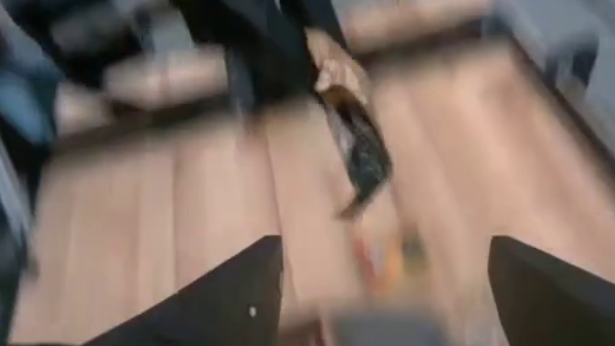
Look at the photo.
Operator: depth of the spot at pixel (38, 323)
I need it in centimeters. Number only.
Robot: 55.1
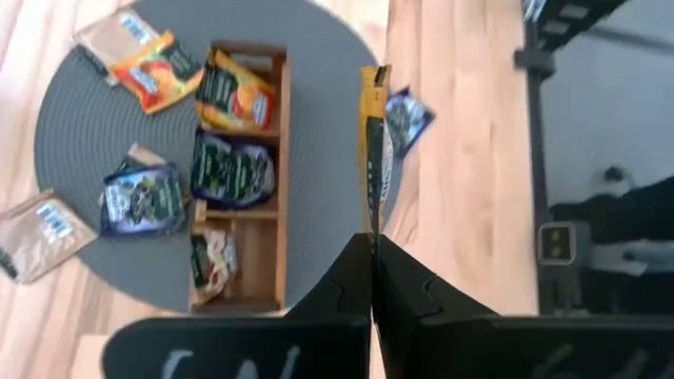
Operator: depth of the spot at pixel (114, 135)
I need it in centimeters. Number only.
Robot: 33.9
